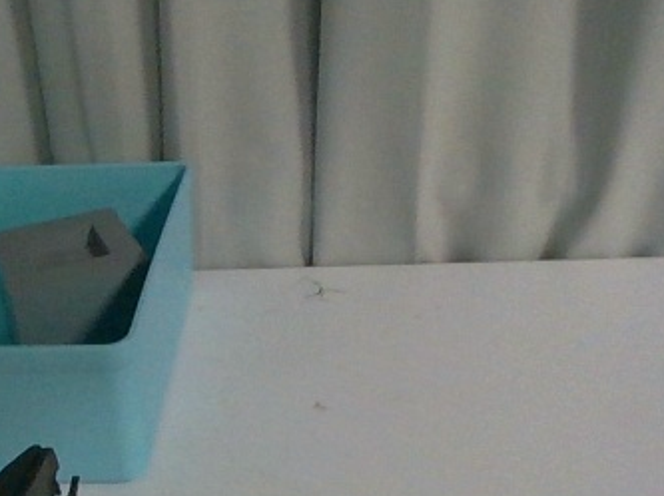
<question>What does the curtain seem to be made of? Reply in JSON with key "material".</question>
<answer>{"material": "fabric"}</answer>
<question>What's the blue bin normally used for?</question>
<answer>Holding or storing things</answer>
<question>hey which is further back, the spot at (64,275) or the spot at pixel (202,82)</question>
<answer>the spot at pixel (202,82)</answer>
<question>What is the distance between the camera and the spot at pixel (196,224)?</question>
<answer>62.5 centimeters</answer>
<question>Of the spot at pixel (457,479) and the spot at pixel (312,2), is the latter farther from the camera? Reply YES or NO.</question>
<answer>YES</answer>
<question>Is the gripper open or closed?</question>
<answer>Can't tell, too little is visible</answer>
